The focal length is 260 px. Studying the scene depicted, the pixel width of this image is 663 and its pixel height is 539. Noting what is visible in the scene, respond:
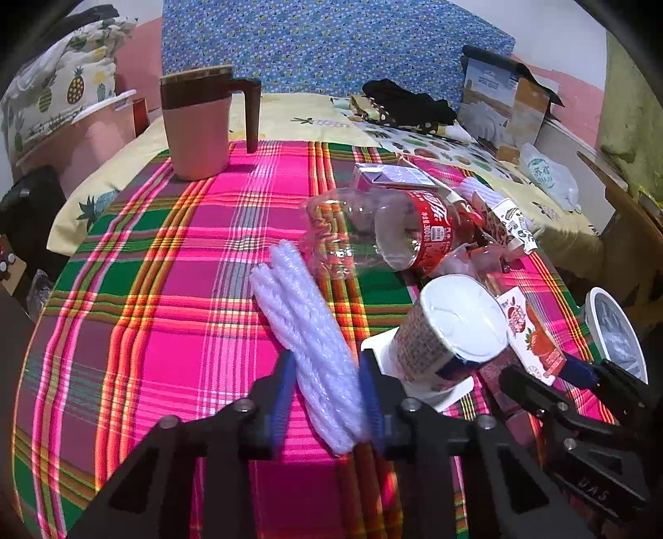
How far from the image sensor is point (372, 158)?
13.09 inches

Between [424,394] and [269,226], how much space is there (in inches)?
6.76

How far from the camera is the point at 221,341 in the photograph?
0.447 feet

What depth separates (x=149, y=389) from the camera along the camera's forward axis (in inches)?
4.24

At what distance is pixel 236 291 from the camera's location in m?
0.16

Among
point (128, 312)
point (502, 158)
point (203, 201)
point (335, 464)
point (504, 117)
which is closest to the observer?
point (335, 464)

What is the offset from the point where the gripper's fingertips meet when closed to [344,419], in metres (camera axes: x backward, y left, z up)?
(0.027, -0.007, -0.022)

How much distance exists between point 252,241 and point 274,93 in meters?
1.21

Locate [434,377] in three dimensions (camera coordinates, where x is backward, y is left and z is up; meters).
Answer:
(-0.103, -0.047, -0.038)

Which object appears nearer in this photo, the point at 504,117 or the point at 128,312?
the point at 128,312

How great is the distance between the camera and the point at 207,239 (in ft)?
0.61

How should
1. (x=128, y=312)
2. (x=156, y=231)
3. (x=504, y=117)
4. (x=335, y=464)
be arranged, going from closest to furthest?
(x=335, y=464) → (x=128, y=312) → (x=156, y=231) → (x=504, y=117)

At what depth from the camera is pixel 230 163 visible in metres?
0.28

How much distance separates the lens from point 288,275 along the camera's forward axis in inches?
5.50

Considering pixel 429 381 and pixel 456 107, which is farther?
pixel 456 107

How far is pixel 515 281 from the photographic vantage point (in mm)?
212

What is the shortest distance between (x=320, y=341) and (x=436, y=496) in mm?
90

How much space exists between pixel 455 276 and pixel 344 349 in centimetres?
6.5

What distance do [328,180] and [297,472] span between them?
0.28 metres

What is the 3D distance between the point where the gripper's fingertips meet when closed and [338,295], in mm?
53

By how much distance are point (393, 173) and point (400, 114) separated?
2.940 feet

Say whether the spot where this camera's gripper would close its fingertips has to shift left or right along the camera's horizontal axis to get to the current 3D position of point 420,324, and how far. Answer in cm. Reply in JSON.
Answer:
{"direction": "right", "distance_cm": 3.8}

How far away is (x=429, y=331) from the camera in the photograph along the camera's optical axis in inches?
3.78

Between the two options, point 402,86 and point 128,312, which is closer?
point 128,312

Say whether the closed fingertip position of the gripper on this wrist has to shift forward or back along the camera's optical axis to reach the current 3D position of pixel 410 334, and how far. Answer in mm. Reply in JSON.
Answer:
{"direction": "back", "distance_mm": 21}

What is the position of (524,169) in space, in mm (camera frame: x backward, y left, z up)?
(-822, -906, 567)

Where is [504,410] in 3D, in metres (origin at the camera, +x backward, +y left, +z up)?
(-0.126, -0.116, -0.079)
